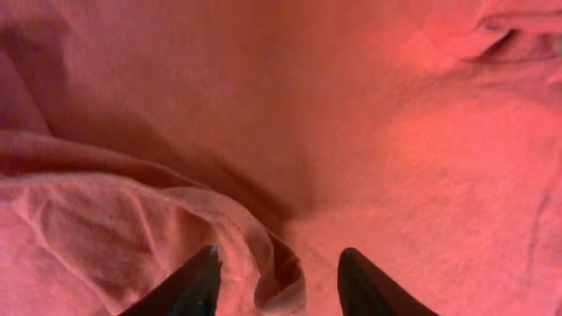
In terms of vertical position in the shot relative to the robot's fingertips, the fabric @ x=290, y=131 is further up.
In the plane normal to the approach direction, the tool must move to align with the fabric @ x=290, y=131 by 5 millimetres to the right and 30 millimetres up.
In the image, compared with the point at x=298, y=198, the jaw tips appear lower.
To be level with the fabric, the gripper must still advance 44 millimetres.
